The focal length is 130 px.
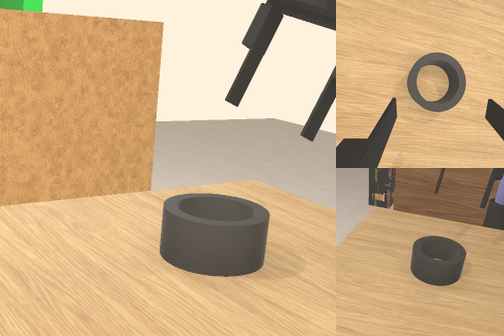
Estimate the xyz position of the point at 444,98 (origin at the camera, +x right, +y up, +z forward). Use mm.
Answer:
(49, -29, 248)

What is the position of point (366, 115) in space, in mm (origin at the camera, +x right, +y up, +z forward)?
(-100, -59, 241)

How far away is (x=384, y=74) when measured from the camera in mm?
249

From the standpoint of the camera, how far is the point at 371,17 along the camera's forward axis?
9.79 inches

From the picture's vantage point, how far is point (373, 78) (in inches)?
9.65

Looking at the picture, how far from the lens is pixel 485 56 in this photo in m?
0.284

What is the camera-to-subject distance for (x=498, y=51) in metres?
0.290

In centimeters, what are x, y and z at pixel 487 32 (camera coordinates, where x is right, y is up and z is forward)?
(15.8, 11.8, 28.7)

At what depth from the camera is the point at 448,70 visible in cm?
24.8

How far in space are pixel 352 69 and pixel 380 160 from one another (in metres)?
0.179

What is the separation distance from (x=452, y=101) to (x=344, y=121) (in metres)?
0.197

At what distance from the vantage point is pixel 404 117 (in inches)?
9.90

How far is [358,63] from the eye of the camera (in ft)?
0.794

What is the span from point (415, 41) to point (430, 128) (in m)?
0.182

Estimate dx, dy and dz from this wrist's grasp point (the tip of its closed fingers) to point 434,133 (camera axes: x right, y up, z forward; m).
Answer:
(0.009, -0.080, 0.137)

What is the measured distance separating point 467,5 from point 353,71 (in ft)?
0.919

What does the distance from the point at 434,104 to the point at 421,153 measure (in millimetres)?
116

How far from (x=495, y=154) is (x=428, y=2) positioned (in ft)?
1.208

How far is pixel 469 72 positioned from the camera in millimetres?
277
